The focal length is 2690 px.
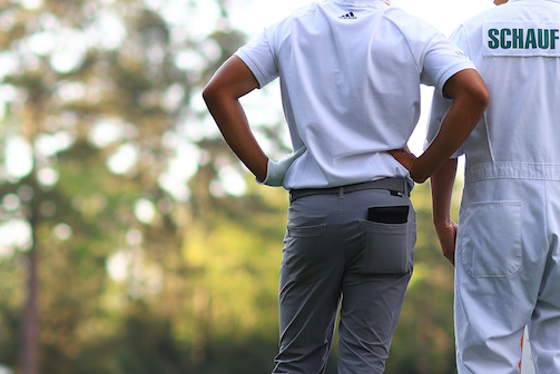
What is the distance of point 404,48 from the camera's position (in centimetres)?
929

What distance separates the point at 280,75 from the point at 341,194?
773 mm

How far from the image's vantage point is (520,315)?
30.2 feet

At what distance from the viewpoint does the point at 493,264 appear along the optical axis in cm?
915

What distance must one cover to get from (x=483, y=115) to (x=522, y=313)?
2.30 feet

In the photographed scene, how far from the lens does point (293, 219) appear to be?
362 inches

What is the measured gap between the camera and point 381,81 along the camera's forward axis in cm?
929

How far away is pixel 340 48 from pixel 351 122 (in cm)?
29

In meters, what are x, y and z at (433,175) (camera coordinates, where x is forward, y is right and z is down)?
(9.38, 0.53, -0.04)

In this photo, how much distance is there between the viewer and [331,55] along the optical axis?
30.9ft

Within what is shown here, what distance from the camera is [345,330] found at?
9298 mm

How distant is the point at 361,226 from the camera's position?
29.6ft

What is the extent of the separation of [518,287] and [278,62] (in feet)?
3.96

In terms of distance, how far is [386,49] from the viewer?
9.31 metres

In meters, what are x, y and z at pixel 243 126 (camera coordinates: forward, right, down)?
(9.37, -0.13, -0.21)

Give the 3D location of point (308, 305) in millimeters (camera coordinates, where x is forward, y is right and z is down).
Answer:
(9159, 98, 403)

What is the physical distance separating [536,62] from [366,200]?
0.85 m

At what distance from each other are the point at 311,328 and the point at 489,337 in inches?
23.8
